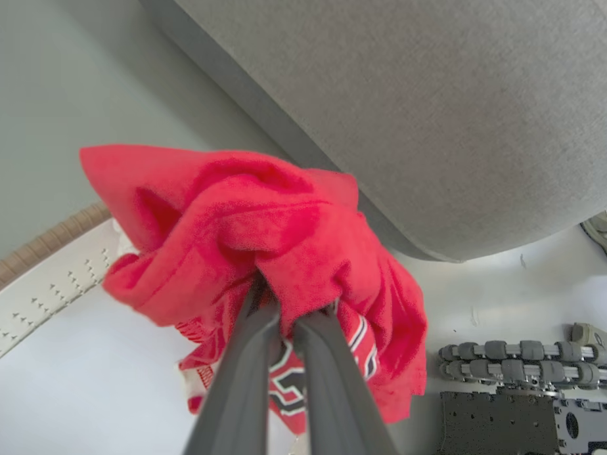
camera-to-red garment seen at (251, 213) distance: 9 cm
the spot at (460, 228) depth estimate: 33 cm
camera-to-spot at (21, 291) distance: 15 cm
